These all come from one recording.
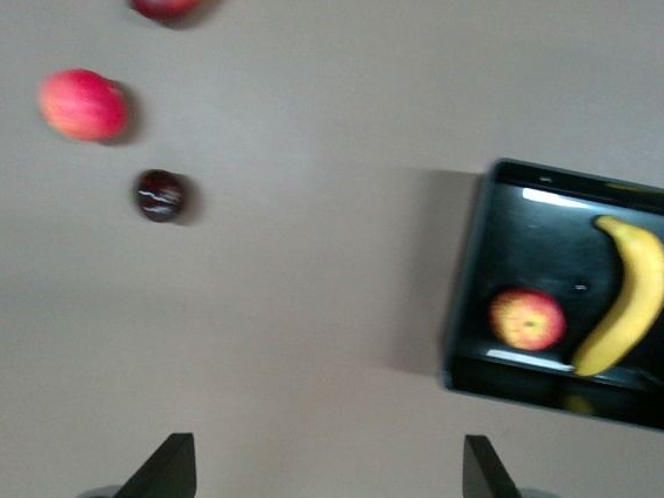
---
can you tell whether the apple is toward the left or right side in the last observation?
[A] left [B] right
[B] right
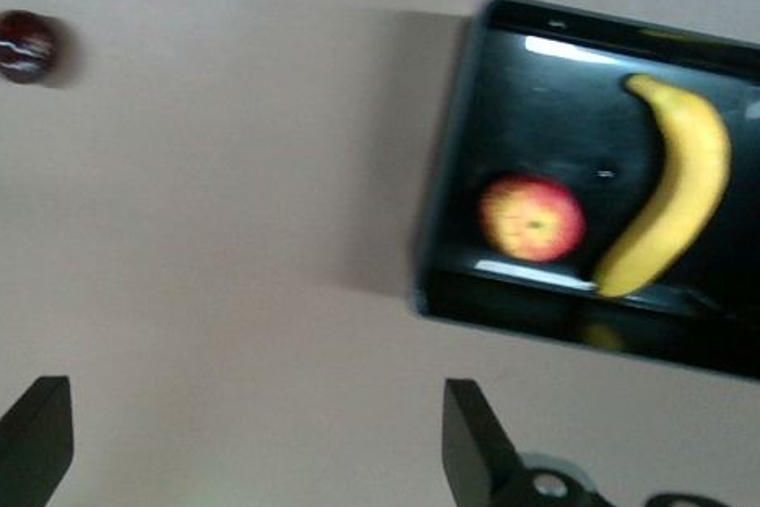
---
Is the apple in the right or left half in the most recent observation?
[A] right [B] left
[A] right
